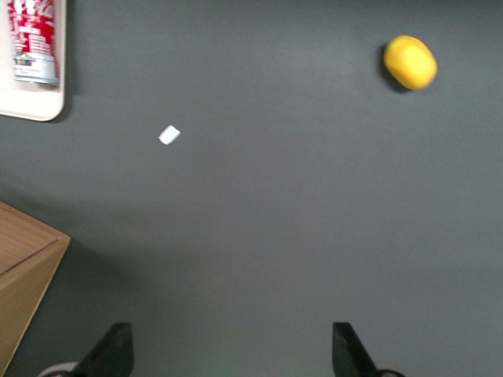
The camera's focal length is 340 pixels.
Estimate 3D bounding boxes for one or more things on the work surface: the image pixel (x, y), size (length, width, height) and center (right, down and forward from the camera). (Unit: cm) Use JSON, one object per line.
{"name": "yellow lemon", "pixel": [406, 57], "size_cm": [8.1, 5.5, 4.0], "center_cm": [22.9, -18.4, 51.4]}

